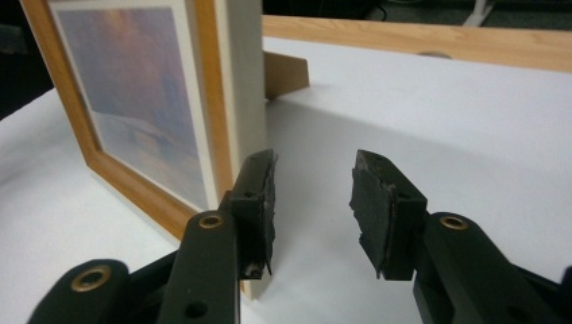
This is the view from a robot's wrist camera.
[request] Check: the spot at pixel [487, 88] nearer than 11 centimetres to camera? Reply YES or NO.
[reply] NO
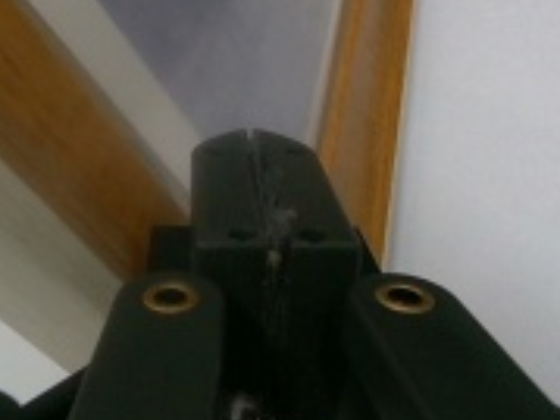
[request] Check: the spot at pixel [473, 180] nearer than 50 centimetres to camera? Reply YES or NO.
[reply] YES
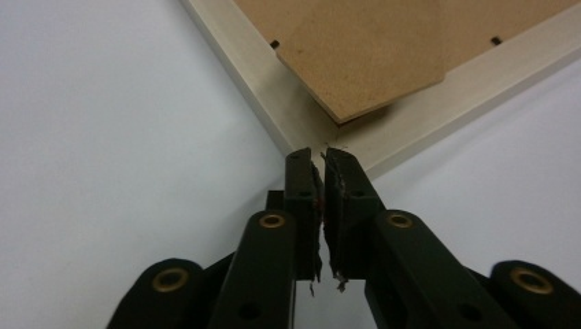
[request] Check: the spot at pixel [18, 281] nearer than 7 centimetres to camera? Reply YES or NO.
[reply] NO
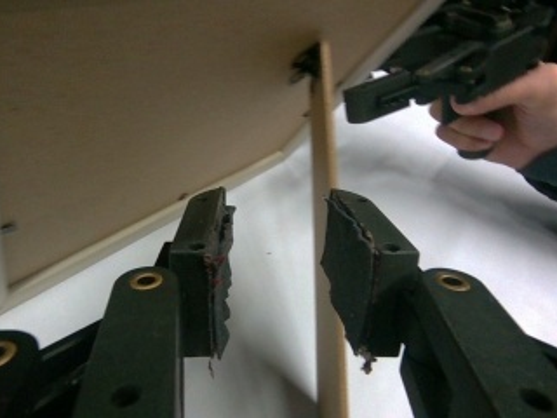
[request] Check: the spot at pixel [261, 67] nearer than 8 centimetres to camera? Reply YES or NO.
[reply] NO
